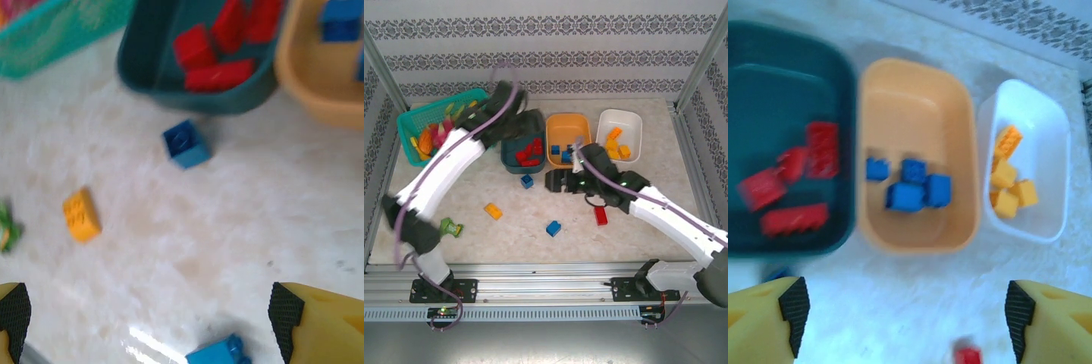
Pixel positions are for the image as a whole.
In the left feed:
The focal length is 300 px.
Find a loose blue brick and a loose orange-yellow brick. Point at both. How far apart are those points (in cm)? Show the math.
Loose blue brick: pixel (186, 145), depth ≈ 28.6 cm
Loose orange-yellow brick: pixel (80, 215), depth ≈ 35.1 cm
Difference across the image ≈ 13.7 cm
Depth difference = 35.1 - 28.6 = 6.5 cm
Straight-line distance = √(difference across the image² + depth difference²) = √(13.7² + 6.5²) = 15.2 cm
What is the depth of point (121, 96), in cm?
39.2
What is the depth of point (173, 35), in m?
0.37
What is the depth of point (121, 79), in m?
0.31
